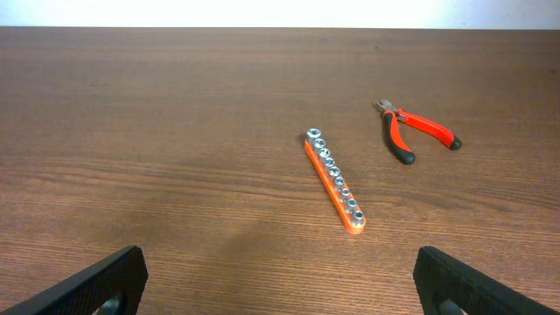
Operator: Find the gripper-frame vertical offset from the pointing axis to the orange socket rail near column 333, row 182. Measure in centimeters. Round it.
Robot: Move 6 cm down.
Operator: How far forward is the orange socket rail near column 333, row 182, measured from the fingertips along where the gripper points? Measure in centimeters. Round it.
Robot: About 16 cm along the axis.
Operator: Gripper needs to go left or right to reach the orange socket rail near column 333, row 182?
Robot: The answer is right.
